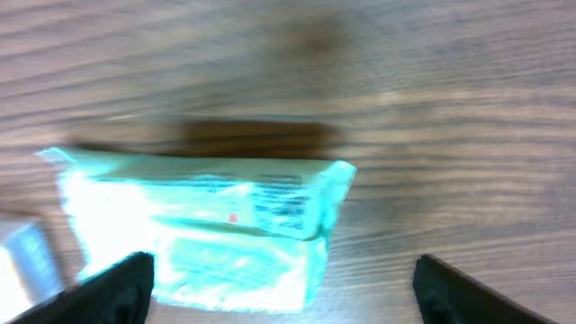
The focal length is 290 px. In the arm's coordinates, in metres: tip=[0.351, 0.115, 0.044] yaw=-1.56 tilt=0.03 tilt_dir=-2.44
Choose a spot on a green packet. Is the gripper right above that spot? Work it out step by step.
Green packet: at (232, 217)
Going straight down, the gripper lands at: (284, 228)
Error right in the image ≈ -0.021 m
Error up in the image ≈ 0.003 m
Image right, in the arm's axes = (cos(yaw), sin(yaw)) = (cos(-1.56), sin(-1.56)) = (0.011, -1.000)
Image up, in the arm's axes = (-sin(yaw), cos(yaw)) = (1.000, 0.011)
Move = error right × image right + error up × image up = -0.021 × (0.011, -1.000) + 0.003 × (1.000, 0.011) = (0.003, 0.021) m
Target = tip + move = (0.351, 0.115) + (0.003, 0.021) = (0.354, 0.136) m
Length of the move = √(0.003² + 0.021²) = 0.021 m
Lined up (within 0.02 m)? 0.021 ≥ 0.02, so no
